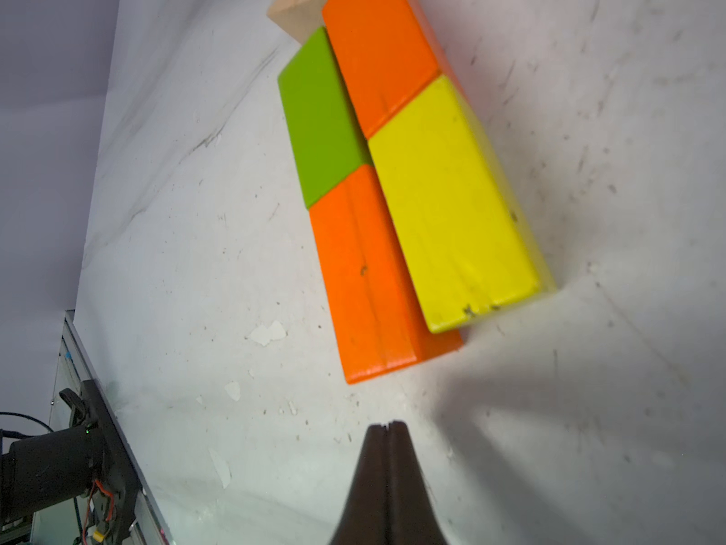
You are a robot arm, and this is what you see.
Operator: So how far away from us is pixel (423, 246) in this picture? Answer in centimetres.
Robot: About 8 cm
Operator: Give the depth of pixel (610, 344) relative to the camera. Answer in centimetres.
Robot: About 8 cm
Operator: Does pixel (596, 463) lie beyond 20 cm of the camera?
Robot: No
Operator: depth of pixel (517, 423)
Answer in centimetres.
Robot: About 9 cm
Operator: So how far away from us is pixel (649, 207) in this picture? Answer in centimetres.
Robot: About 7 cm
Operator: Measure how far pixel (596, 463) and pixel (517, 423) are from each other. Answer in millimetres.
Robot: About 20 mm
